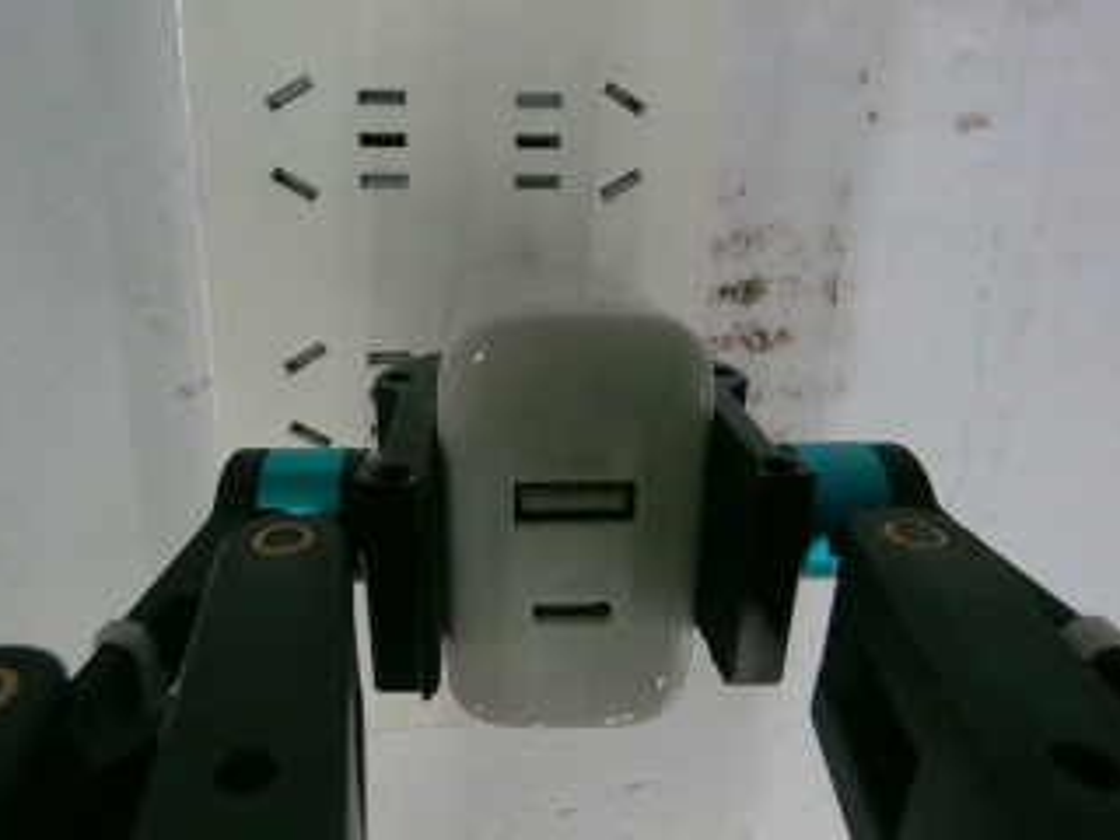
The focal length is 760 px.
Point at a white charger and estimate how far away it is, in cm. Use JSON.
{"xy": [575, 372], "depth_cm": 8.5}
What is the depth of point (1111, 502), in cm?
19.3
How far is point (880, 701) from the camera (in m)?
0.070
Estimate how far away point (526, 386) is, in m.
0.085
